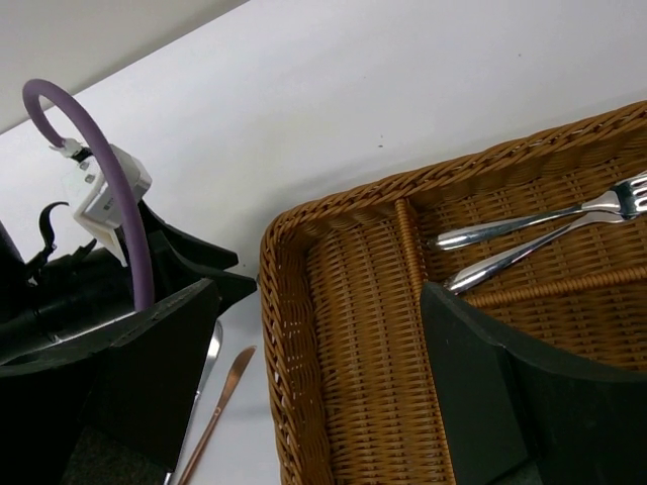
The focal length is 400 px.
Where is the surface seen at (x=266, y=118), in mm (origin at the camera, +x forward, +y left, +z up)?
(443, 74, 135)

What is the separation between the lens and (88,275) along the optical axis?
0.917ft

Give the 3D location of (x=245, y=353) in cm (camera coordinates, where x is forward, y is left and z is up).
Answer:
(39.6, 8.7, -11.4)

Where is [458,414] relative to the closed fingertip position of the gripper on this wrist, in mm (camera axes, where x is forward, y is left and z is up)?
(-45, -39, -27)

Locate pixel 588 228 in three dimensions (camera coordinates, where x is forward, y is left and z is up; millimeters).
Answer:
(294, -192, 8)

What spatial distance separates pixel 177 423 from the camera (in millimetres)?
113

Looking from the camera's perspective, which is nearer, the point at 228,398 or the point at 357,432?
the point at 357,432

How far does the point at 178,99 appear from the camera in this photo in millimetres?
505

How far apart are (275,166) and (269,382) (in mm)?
223

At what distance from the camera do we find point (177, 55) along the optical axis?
0.523 m

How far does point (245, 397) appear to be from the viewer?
387 mm

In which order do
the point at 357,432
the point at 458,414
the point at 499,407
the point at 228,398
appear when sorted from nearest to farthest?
the point at 499,407, the point at 458,414, the point at 357,432, the point at 228,398

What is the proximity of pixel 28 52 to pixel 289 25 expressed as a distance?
0.360m

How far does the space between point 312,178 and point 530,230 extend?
207 millimetres

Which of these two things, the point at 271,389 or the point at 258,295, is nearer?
the point at 271,389

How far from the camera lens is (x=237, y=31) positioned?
488mm

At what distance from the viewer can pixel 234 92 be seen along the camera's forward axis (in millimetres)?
470

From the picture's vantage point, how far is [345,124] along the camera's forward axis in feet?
1.321

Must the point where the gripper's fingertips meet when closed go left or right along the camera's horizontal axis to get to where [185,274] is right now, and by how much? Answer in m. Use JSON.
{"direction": "left", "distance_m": 0.104}

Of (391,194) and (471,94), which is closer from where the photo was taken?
(391,194)

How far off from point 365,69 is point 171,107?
261mm

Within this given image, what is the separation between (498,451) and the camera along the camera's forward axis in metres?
0.079

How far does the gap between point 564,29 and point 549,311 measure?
0.241m

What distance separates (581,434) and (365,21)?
44.5 cm

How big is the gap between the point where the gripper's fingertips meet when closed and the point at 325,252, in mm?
223

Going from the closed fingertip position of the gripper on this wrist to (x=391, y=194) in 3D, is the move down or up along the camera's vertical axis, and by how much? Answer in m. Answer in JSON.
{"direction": "up", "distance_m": 0.054}

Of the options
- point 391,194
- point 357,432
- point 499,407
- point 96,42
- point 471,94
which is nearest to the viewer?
point 499,407
